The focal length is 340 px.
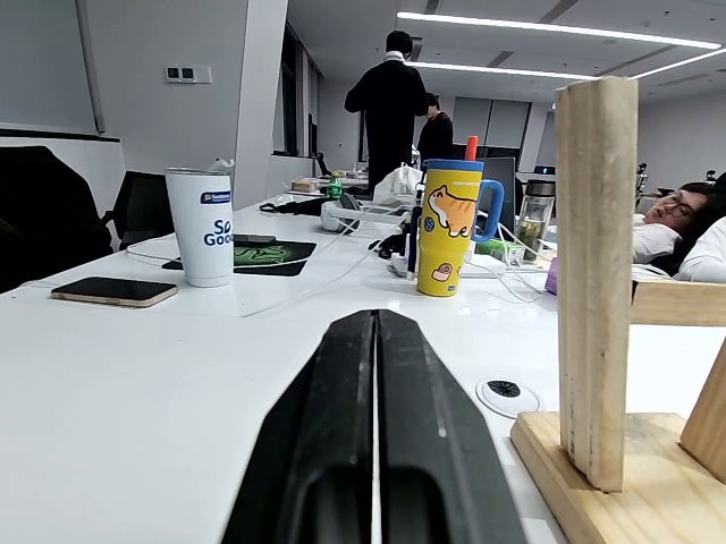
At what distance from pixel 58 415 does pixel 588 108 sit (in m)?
0.39

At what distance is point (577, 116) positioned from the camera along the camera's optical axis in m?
0.15

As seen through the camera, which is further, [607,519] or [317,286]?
[317,286]

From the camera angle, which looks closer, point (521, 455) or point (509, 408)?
point (521, 455)

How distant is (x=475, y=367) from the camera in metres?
0.36

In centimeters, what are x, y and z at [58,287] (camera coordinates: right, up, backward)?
(-44.9, 1.4, -49.2)

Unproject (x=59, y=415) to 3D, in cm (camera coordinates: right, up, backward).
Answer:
(-23.6, -9.0, -25.9)

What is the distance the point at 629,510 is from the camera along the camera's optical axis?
0.19m

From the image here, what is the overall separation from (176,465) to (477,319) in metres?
0.39

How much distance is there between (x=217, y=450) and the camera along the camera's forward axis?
0.24m

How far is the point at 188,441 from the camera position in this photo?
244 millimetres

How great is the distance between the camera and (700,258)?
1.08 m

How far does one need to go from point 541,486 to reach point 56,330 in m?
0.49

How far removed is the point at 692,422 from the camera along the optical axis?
22.1 centimetres

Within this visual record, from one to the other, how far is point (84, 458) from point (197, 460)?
7.3 centimetres

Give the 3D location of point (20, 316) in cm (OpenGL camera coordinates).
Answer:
(-41.4, -2.4, -40.2)

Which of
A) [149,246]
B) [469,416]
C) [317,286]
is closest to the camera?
[469,416]

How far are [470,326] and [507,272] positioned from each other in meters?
0.32

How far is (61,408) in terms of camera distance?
0.27m

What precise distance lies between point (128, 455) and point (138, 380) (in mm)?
93

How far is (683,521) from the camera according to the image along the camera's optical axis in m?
0.18

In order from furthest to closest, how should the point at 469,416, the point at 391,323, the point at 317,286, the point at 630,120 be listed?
1. the point at 317,286
2. the point at 630,120
3. the point at 391,323
4. the point at 469,416

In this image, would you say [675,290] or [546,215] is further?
[546,215]
